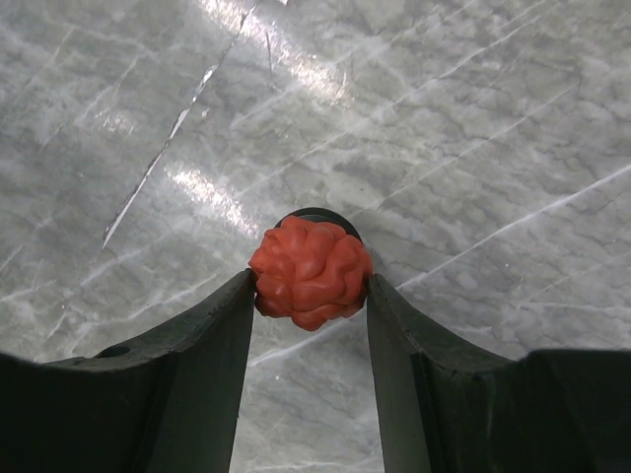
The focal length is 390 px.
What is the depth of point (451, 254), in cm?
17.9
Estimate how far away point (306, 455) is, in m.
0.20
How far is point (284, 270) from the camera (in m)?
0.13
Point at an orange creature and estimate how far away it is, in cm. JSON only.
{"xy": [312, 268], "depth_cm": 12.8}
